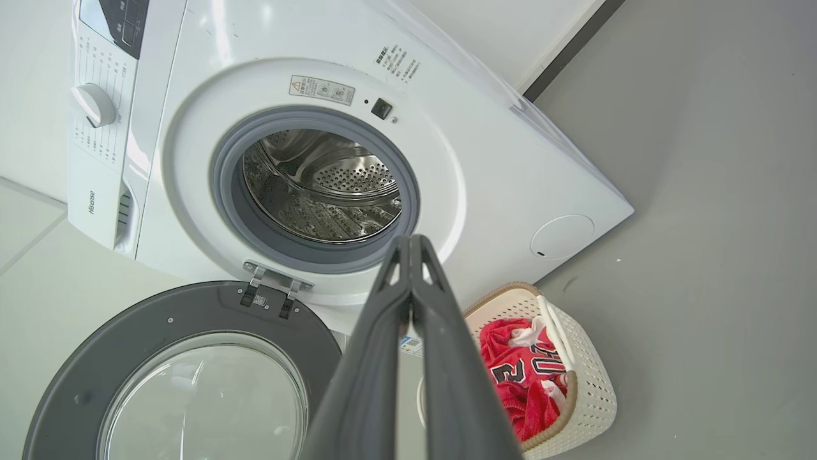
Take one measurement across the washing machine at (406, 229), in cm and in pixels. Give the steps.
Real size ≈ 94.7 cm
Endpoints: (79, 229), (609, 229)
Apparent size = 609 − 79 = 530 px
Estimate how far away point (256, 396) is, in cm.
53.8
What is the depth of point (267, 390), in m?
0.55
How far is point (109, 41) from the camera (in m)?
0.36
